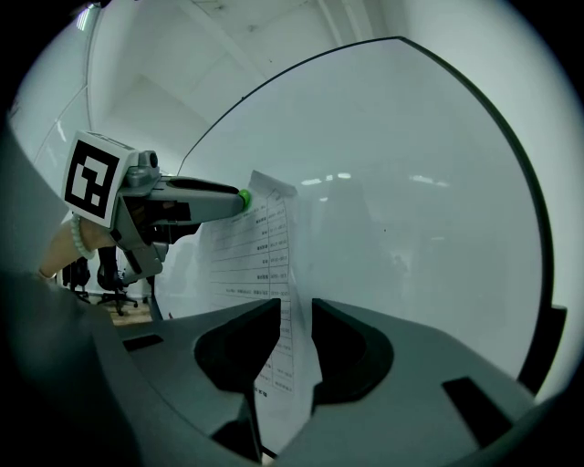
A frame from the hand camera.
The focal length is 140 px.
What is the Euclidean distance between point column 285, row 271 and point column 246, row 139?
A) 26.6 cm
B) 58.4 cm

A

Distance of point column 394, row 242 from the lens?
A) 34.7 cm
B) 8.3 cm
C) 13.4 cm
D) 21.6 cm

B

How far is point column 285, row 271 from me, looking through this camera?
A) 25.5 cm
B) 12.2 cm
C) 5.9 cm
D) 2.8 cm

B

Point column 245, row 227 closer than point column 246, row 139?
A) No
B) Yes

B

Tell me the distance from the camera to point column 239, row 152.
A) 16.9 cm
B) 33.2 cm
C) 23.7 cm

C

Quick one: depth of point column 291, row 329?
A) 4.6 cm
B) 3.1 cm
C) 10.4 cm
D) 6.9 cm

C

Estimate depth: point column 360, row 287.
A) 15.5 cm
B) 8.8 cm

B

Estimate the distance that separates point column 360, row 287 and point column 239, row 152.
A) 15.4 cm
B) 8.2 cm
C) 54.4 cm
D) 29.0 cm

D

